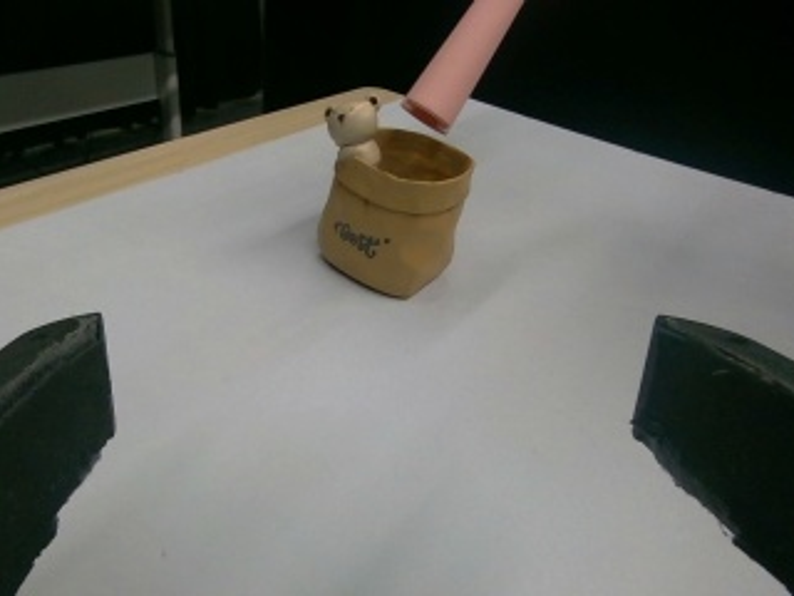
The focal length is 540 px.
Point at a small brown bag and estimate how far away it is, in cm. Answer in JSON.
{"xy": [395, 199], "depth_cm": 28.8}
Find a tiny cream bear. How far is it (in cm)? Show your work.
Position in the image: (353, 117)
Opposite edges: (352, 103), (352, 155)
Size in pixels = 155 - 103 = 52 px
Physical size ≈ 2.7 cm
Distance = focal length * physical size / size in pixels = 540 * 2.7 / 52 = 28.0 cm
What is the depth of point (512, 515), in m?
0.219
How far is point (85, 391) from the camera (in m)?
0.078
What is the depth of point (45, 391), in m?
0.069
